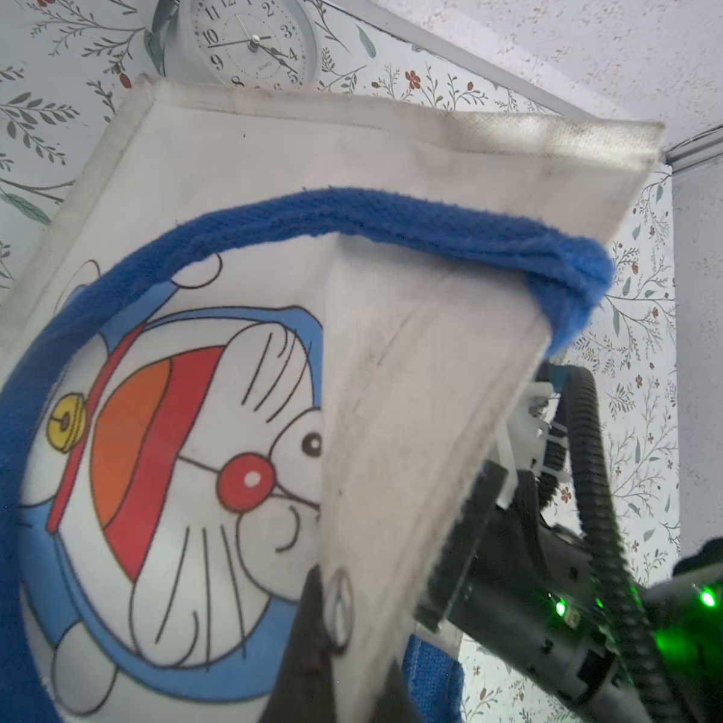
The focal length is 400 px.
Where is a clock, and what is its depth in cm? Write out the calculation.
Pixel: (244, 43)
Opposite edges: (165, 44), (316, 44)
Size in the image = 316 − 165 = 151 px
Actual size ≈ 10.8 cm
Distance = focal length × actual size ÷ size in the image = 400 × 10.8 ÷ 151 = 28.6 cm
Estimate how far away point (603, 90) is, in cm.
53.9
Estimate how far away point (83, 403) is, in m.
0.155
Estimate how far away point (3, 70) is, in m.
0.264
